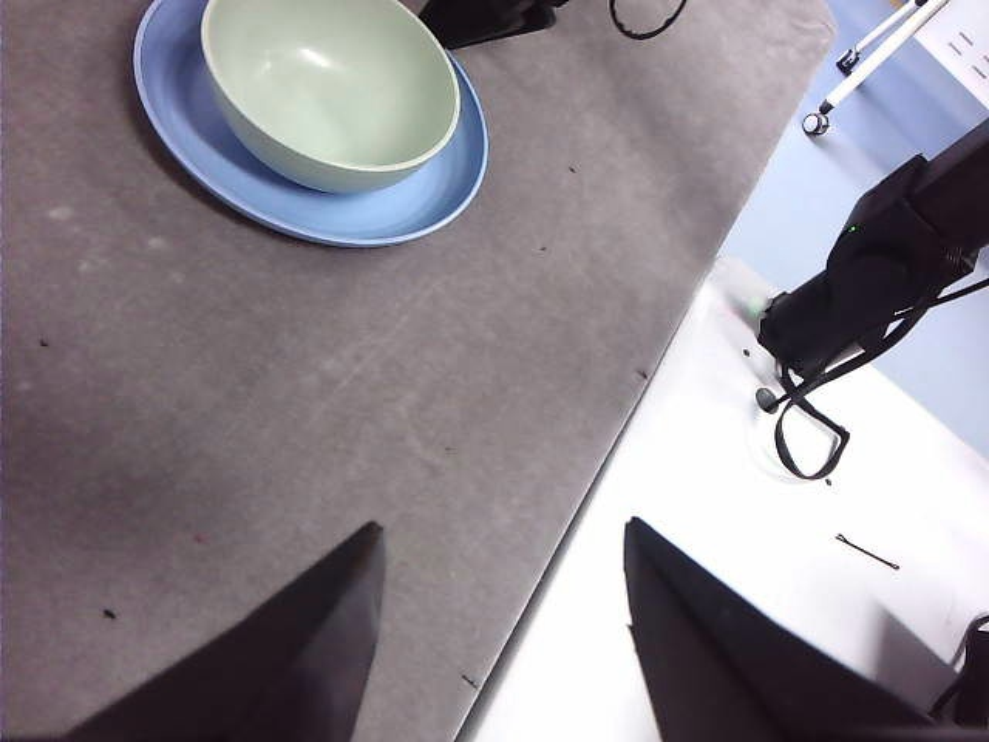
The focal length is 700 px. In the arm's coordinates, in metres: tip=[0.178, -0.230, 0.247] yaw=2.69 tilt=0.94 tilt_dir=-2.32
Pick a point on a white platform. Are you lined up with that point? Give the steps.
White platform: at (696, 470)
Spot straight below the gripper: (316, 682)
Offset right in the picture: about 0.221 m
Offset up in the picture: about 0.133 m
Picture right, in the arm's axes = (cos(yaw), sin(yaw)) = (cos(2.69), sin(2.69)) = (-0.900, 0.436)
Picture up, in the arm's axes = (-sin(yaw), cos(yaw)) = (-0.436, -0.900)
Move = offset right * picture right + offset up * picture up = 0.221 * (-0.900, 0.436) + 0.133 * (-0.436, -0.900) = (-0.257, -0.023) m
Goal = tip + move = (0.178, -0.230) + (-0.257, -0.023) = (-0.079, -0.253) m
Length of the move = sqrt((-0.257)^2 + (-0.023)^2) = 0.258 m
Lined up (within 0.02 m)? 0.258 >= 0.02, so no
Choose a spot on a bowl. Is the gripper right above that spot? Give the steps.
Bowl: at (337, 91)
Spot straight below the gripper: (316, 682)
Offset right in the picture: about -0.034 m, after correcting for the viewing angle (in raw pixels, the point is right of the landing spot)
Offset up in the picture: about 0.335 m
Picture right, in the arm's axes = (cos(yaw), sin(yaw)) = (cos(2.69), sin(2.69)) = (-0.900, 0.436)
Picture up, in the arm's axes = (-sin(yaw), cos(yaw)) = (-0.436, -0.900)
Move = offset right * picture right + offset up * picture up = -0.034 * (-0.900, 0.436) + 0.335 * (-0.436, -0.900) = (-0.115, -0.316) m
Goal = tip + move = (0.178, -0.230) + (-0.115, -0.316) = (0.063, -0.546) m
Length of the move = sqrt((-0.115)^2 + (-0.316)^2) = 0.336 m
Lined up (within 0.02 m)? 0.336 >= 0.02, so no
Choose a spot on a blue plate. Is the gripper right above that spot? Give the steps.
Blue plate: at (410, 209)
Spot straight below the gripper: (316, 682)
Offset right in the picture: about 0.018 m
Offset up in the picture: about 0.261 m
Picture right, in the arm's axes = (cos(yaw), sin(yaw)) = (cos(2.69), sin(2.69)) = (-0.900, 0.436)
Picture up, in the arm's axes = (-sin(yaw), cos(yaw)) = (-0.436, -0.900)
Move = offset right * picture right + offset up * picture up = 0.018 * (-0.900, 0.436) + 0.261 * (-0.436, -0.900) = (-0.130, -0.227) m
Goal = tip + move = (0.178, -0.230) + (-0.130, -0.227) = (0.048, -0.457) m
Length of the move = sqrt((-0.130)^2 + (-0.227)^2) = 0.262 m
Lined up (within 0.02 m)? 0.262 >= 0.02, so no
